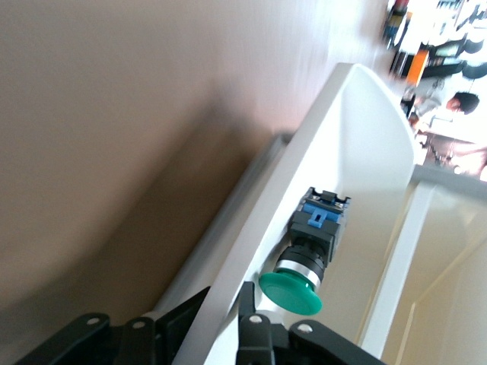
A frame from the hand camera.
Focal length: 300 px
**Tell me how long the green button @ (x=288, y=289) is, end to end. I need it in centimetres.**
3.7 centimetres

